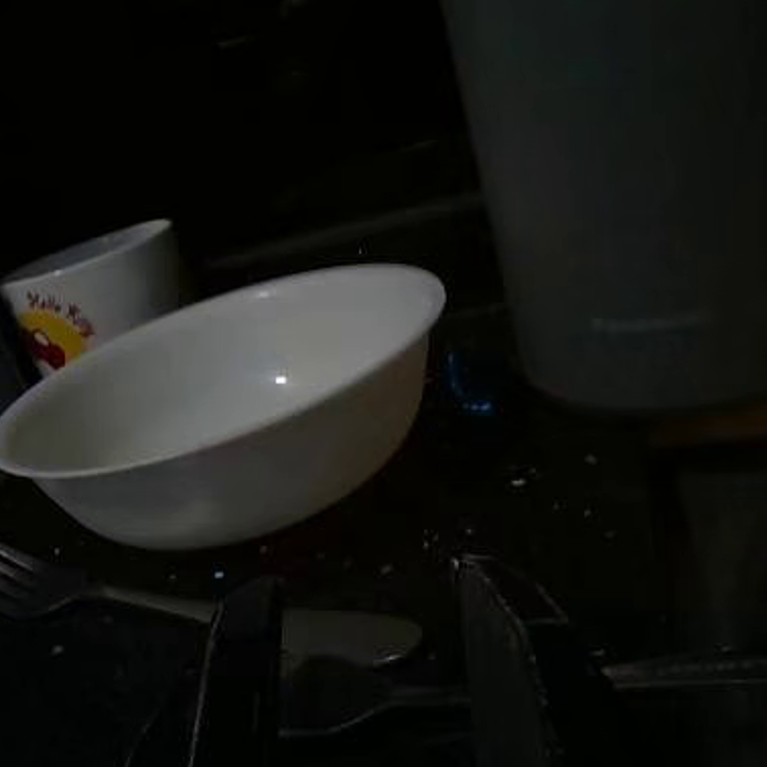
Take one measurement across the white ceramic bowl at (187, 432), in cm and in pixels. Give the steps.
Actual size: about 11.7 cm
Endpoints: (38, 482), (425, 353)
Apparent size = sqrt((425 - 38)^2 + (482 - 353)^2) = 408 px
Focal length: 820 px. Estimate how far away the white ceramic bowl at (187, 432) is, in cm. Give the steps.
Depth = focal length * actual size / apparent size = 820 * 11.7 / 408 = 23.5 cm
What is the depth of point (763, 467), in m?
0.27
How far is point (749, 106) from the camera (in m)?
0.21
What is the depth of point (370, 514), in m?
0.25
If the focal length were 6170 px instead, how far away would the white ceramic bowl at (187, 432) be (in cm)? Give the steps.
Depth = focal length * actual size / apparent size = 6170 * 11.7 / 408 = 176.9 cm
